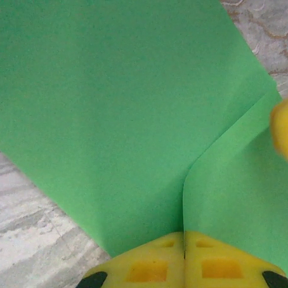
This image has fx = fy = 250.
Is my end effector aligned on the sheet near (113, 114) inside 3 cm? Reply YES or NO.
NO
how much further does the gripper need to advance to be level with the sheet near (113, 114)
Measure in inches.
0.6 in
